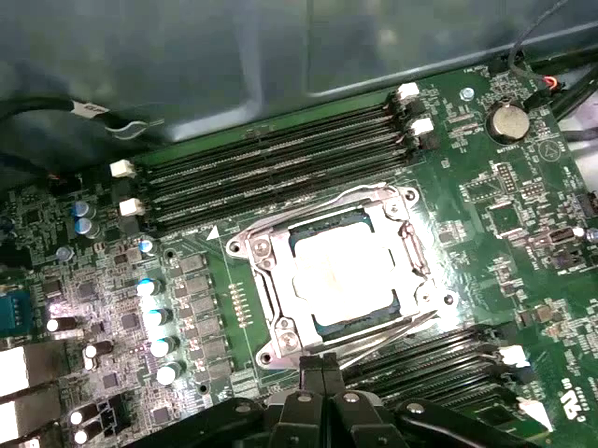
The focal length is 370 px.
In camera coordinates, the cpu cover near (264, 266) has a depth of 7 inches.
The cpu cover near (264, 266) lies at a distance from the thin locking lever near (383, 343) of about 3 inches.
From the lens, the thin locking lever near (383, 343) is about 7 inches away.
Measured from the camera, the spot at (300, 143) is 8 inches away.
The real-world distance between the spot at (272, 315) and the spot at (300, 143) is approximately 4 inches.
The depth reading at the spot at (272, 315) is 7 inches.
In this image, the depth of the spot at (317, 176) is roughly 8 inches.
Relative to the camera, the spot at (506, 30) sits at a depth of 7 inches.
